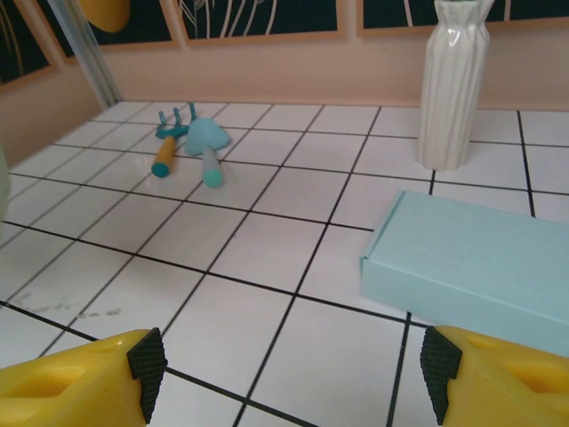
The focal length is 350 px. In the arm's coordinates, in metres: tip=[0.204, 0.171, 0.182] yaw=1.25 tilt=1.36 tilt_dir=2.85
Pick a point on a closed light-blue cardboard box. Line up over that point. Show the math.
Closed light-blue cardboard box: pixel (471, 258)
Spot straight below the gripper: below the image
Offset right in the image ≈ 0.124 m
Offset up in the image ≈ 0.140 m
Image right, in the arm's axes = (cos(yaw), sin(yaw)) = (cos(1.25), sin(1.25)) = (0.315, 0.949)
Image up, in the arm's axes = (-sin(yaw), cos(yaw)) = (-0.949, 0.315)
Move = offset right × image right + offset up × image up = 0.124 × (0.315, 0.949) + 0.140 × (-0.949, 0.315) = (-0.094, 0.162) m
Target = tip + move = (0.204, 0.171) + (-0.094, 0.162) = (0.110, 0.333) m
Length of the move = √((-0.094)² + 0.162²) = 0.187 m
Lined up already (within 0.02 m)? 0.187 ≥ 0.02, so no
